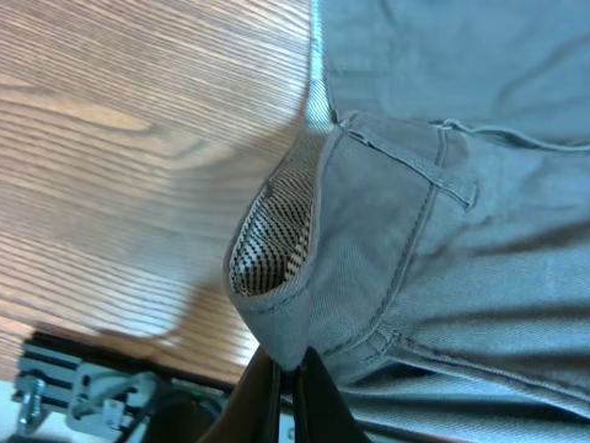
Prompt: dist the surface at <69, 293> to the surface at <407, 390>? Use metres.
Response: It comes to 0.295m.

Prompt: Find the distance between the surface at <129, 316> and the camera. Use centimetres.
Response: It's about 34.7cm away.

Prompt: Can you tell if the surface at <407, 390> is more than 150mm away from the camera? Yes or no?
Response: Yes

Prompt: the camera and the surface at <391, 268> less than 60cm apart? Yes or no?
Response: Yes

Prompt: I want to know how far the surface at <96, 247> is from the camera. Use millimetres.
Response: Roughly 330mm.

